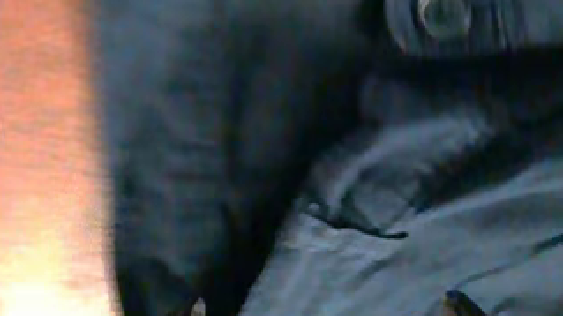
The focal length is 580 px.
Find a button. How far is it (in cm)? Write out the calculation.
Position in the image: (442, 6)
Opposite edges: (419, 13), (470, 13)
Span in the image = 470 - 419 = 51 px
Actual span ≈ 1.9 cm
Depth = focal length * actual span / span in the image = 580 * 1.9 / 51 = 21.6 cm
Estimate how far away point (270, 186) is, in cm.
21.6
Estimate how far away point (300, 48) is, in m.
0.201
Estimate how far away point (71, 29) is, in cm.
18.7
